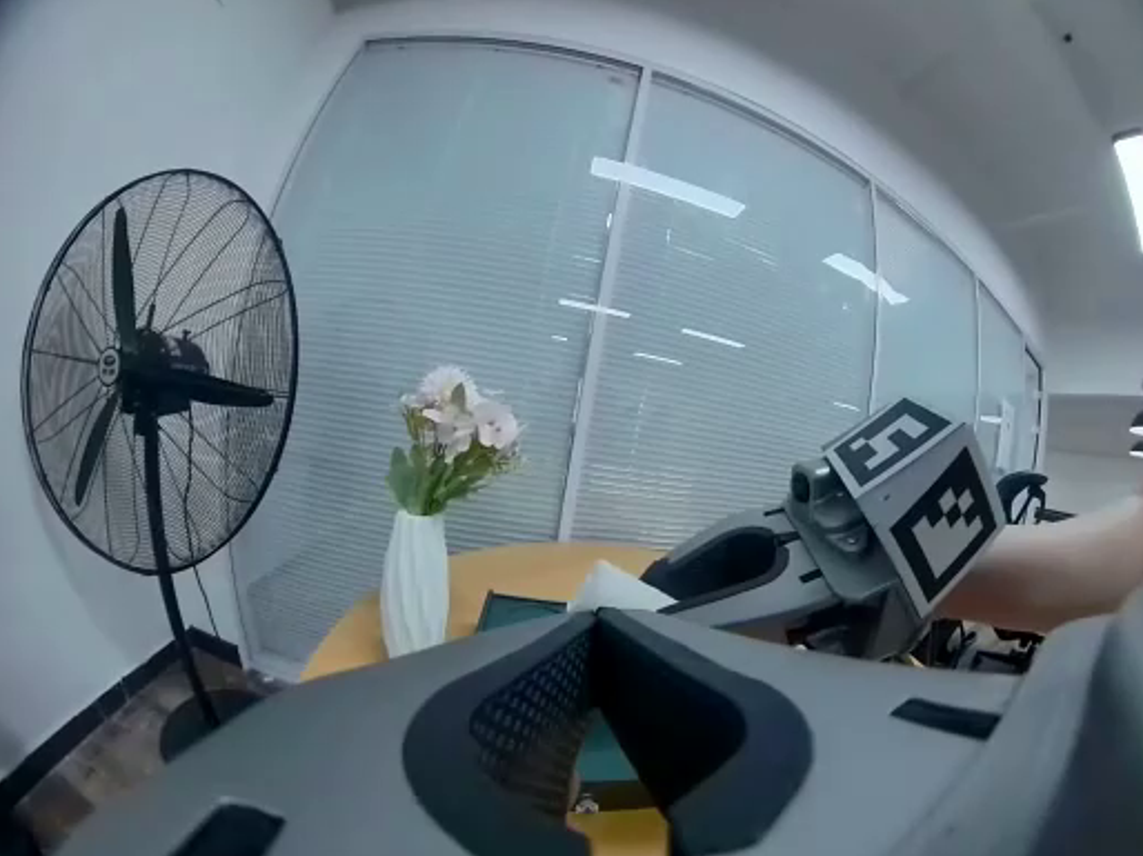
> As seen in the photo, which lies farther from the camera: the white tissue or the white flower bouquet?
the white flower bouquet
